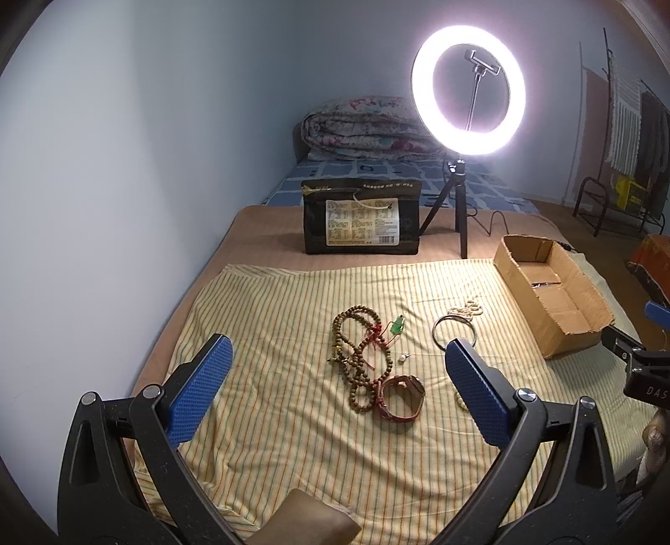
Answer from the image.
- Compute the depth of the surface at (386, 335) in camera coordinates. In millimeters, please.
- 355 millimeters
- What depth would a depth sensor at the camera report for the surface at (206, 76)? In millimeters, please.
- 418 millimeters
- between the surface at (364, 214) and the surface at (359, 411) which is further from camera
- The surface at (364, 214)
- What's the distance to the surface at (426, 339) from the camera position? In millimeters, please.
- 342 millimeters
- I'd like to know the distance between the surface at (174, 213) and the surface at (359, 411). In millimeters, please.
- 447 millimeters
- Find the distance between the surface at (374, 69) and the camera. In millimeters, please.
- 1213 millimeters
